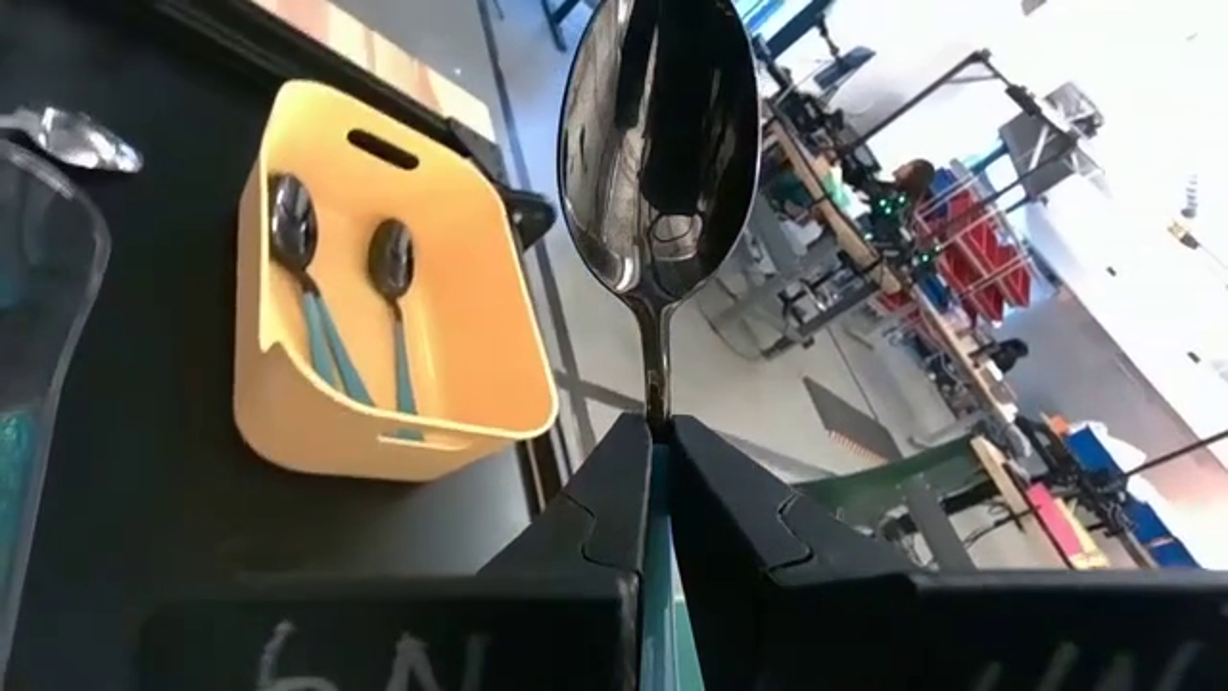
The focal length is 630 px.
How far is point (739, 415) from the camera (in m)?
2.890
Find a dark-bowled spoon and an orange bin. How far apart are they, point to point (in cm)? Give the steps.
Dark-bowled spoon: pixel (390, 252), depth ≈ 39.4 cm
Orange bin: pixel (484, 384), depth ≈ 36.3 cm
Offset in the image plane ≈ 10.5 cm
Depth offset = 39.4 − 36.3 = 3.1 cm
Total distance = √(offset in the image plane² + depth offset²) = √(10.5² + 3.1²) = 10.9 cm
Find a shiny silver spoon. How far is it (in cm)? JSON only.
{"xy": [83, 144], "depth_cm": 30.0}
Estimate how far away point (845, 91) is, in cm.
396.4
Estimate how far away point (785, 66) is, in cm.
421.7
